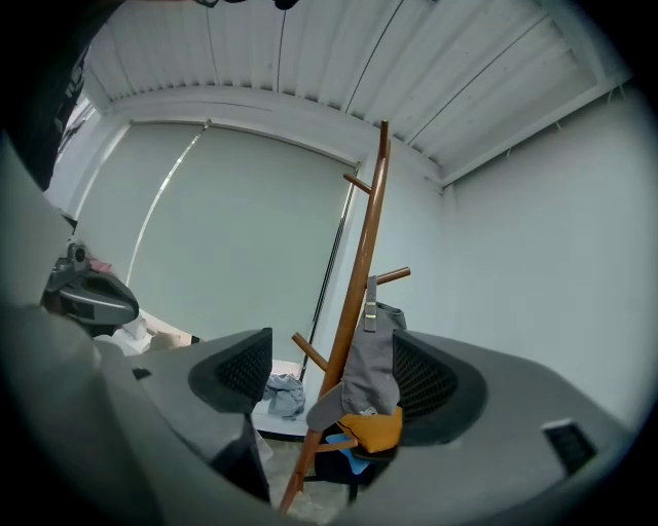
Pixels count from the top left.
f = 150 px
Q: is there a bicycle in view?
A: No, no bicycle.
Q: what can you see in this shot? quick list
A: A wooden coat stand with a grey and mustard item hanging on it, gripper jaws, a pale panel or blind, white walls, a ribbed ceiling and some clutter on the left.
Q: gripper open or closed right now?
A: Open
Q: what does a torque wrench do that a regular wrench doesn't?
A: It lets you tighten a fastener to a specific set torque.
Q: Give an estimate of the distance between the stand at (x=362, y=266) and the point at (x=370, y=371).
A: 18 cm
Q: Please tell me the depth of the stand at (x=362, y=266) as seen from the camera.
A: 29 cm
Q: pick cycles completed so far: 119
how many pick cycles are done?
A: 119 pick cycles are done.
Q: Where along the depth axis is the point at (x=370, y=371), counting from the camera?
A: 20 cm
